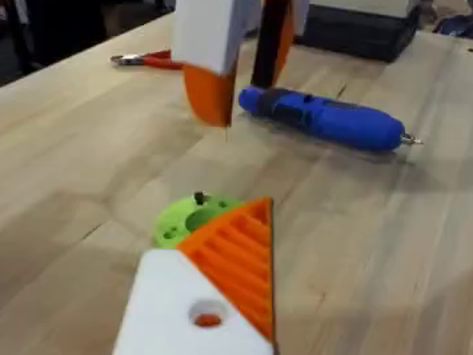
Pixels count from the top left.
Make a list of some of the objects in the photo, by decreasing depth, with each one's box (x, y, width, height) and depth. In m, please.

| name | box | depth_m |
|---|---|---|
| red-handled pliers | [111, 49, 72, 20] | 0.742 |
| blue electric screwdriver | [238, 85, 184, 66] | 0.530 |
| green plastic disc | [153, 192, 89, 56] | 0.418 |

